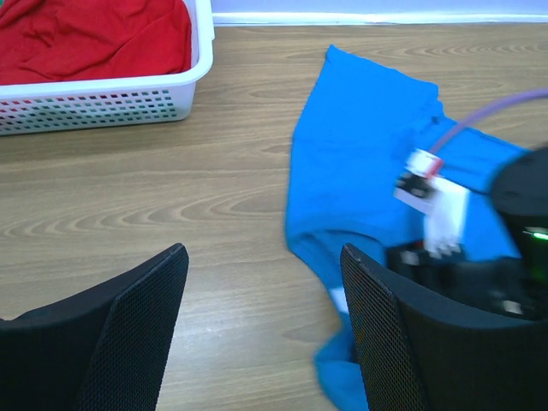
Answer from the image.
the point at (x=146, y=347) depth value = 4.1 inches.
viewer distance to the point at (x=141, y=109) = 15.0 inches.
camera-to-point at (x=83, y=235) distance = 14.2 inches.
the point at (x=51, y=79) / the point at (x=146, y=347) distance = 16.7 inches.
the point at (x=125, y=267) distance to camera = 13.7 inches.
